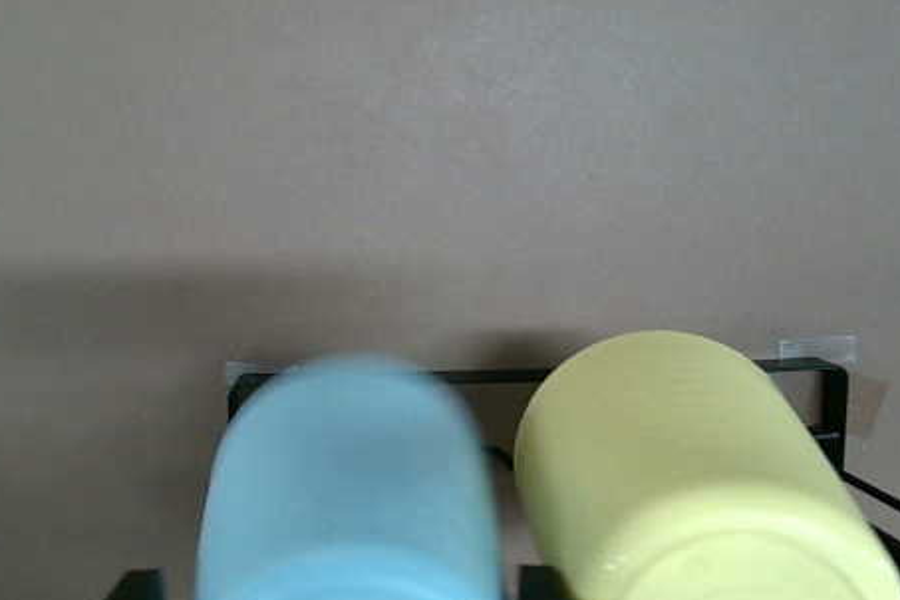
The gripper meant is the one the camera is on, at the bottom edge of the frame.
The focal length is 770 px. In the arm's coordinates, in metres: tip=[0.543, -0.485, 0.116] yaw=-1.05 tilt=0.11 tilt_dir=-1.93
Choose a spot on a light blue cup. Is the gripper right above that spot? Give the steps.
Light blue cup: pixel (346, 575)
Going straight down, the gripper lands at: (343, 595)
Offset right in the image: about 0.001 m
Offset up in the image: about 0.024 m
Image right, in the arm's axes = (cos(yaw), sin(yaw)) = (cos(-1.05), sin(-1.05)) = (0.498, -0.867)
Image up, in the arm's axes = (-sin(yaw), cos(yaw)) = (0.867, 0.498)
Move = offset right * image right + offset up * image up = 0.001 * (0.498, -0.867) + 0.024 * (0.867, 0.498) = (0.021, 0.011) m
New position = tip + move = (0.543, -0.485) + (0.021, 0.011) = (0.564, -0.474) m
Distance to move = sqrt(0.021^2 + 0.011^2) = 0.024 m
Lined up (within 0.02 m)? 0.024 >= 0.02, so no
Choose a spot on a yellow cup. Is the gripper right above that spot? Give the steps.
Yellow cup: pixel (704, 515)
Going straight down, the gripper lands at: (343, 595)
Offset right in the image: about 0.064 m
Offset up in the image: about 0.029 m
Image right, in the arm's axes = (cos(yaw), sin(yaw)) = (cos(-1.05), sin(-1.05)) = (0.498, -0.867)
Image up, in the arm's axes = (-sin(yaw), cos(yaw)) = (0.867, 0.498)
Move = offset right * image right + offset up * image up = 0.064 * (0.498, -0.867) + 0.029 * (0.867, 0.498) = (0.057, -0.041) m
New position = tip + move = (0.543, -0.485) + (0.057, -0.041) = (0.600, -0.526) m
Distance to move = sqrt(0.057^2 + (-0.041)^2) = 0.070 m
Lined up (within 0.02 m)? 0.070 >= 0.02, so no
